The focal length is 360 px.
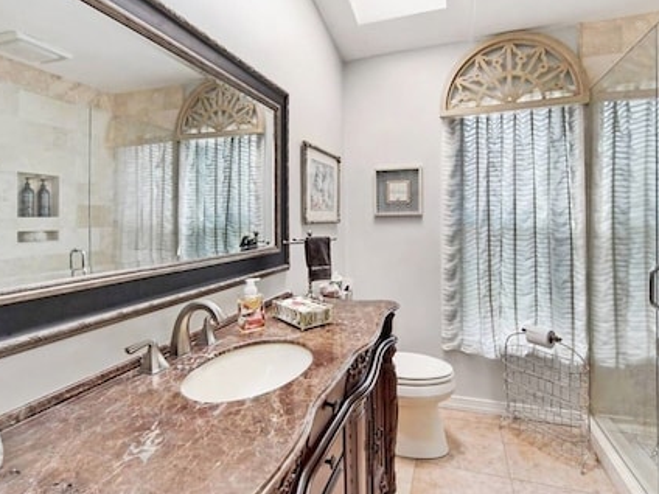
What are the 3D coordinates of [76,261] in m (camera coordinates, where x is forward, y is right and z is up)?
(0.83, -0.55, -0.03)

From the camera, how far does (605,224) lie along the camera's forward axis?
1.93 meters

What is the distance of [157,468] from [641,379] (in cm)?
220

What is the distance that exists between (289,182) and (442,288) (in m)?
1.25

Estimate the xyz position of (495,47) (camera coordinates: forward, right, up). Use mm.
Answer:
(2122, 1062, 1280)

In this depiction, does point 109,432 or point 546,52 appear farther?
point 546,52

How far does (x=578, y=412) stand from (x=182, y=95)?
2.61 m

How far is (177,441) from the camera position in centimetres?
65

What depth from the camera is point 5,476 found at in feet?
1.90

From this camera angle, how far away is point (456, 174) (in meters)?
2.26

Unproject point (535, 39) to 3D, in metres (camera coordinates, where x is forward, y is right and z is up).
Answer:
(2.02, 1.27, 1.28)

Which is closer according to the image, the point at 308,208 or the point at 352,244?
the point at 308,208

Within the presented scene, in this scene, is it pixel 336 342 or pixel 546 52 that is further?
pixel 546 52

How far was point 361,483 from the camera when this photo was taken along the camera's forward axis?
120 cm

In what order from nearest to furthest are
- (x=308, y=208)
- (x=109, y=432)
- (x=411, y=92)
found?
(x=109, y=432), (x=308, y=208), (x=411, y=92)

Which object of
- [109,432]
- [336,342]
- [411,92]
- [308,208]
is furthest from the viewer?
[411,92]

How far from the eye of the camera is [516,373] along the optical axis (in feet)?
7.43

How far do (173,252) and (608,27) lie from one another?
262 centimetres

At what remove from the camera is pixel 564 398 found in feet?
7.06

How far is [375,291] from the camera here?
2.56 meters

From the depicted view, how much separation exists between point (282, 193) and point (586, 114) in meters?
1.85

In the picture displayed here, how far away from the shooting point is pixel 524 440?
207cm

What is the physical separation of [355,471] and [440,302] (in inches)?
57.5
